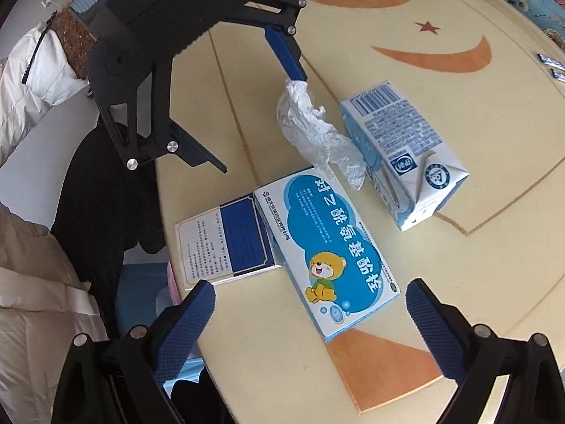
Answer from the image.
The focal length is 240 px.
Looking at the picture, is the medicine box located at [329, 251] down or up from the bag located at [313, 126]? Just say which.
down

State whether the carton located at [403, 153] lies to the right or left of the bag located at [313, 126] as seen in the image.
right

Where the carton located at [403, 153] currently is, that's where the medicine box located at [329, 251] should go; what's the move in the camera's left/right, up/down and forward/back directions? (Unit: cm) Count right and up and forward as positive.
(3.9, 5.7, -3.3)

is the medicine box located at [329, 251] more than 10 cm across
No

